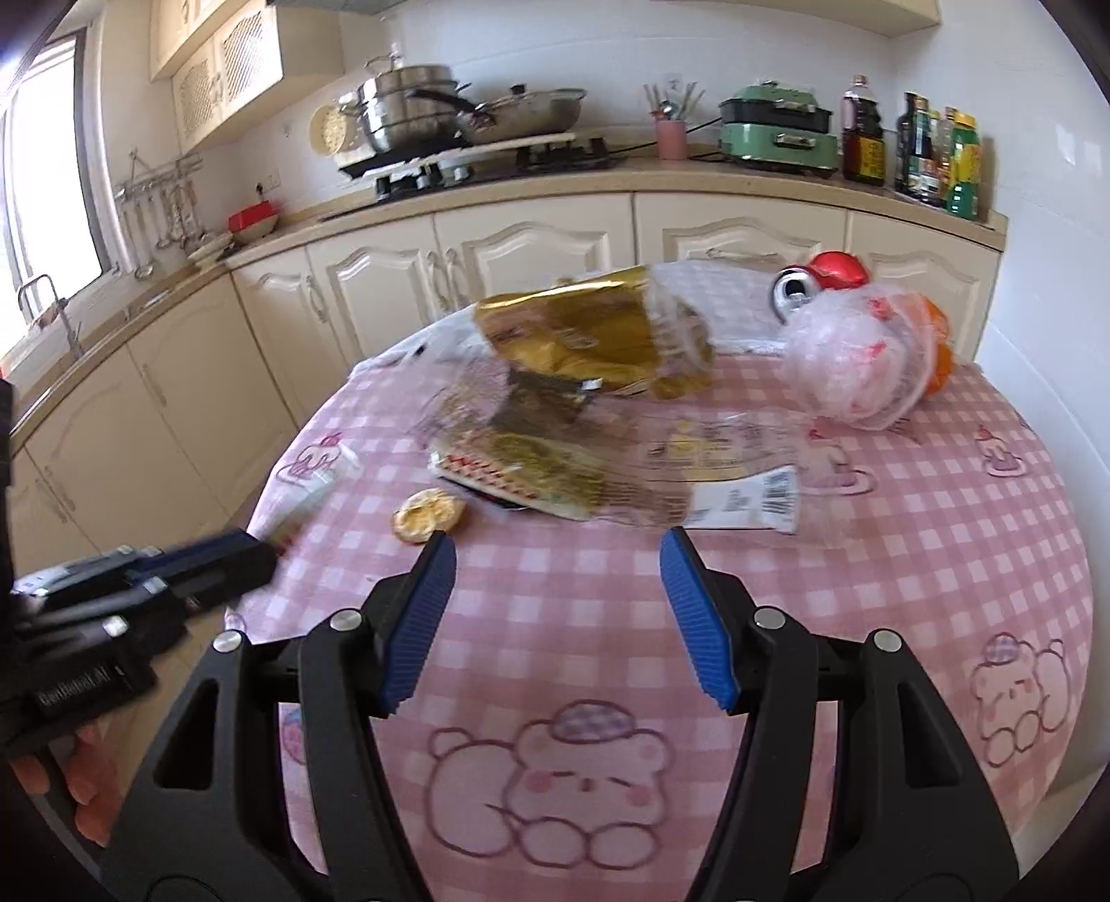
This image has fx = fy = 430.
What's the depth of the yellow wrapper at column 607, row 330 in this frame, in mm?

It's 220 mm away.

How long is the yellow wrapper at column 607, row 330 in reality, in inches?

around 4.8 in

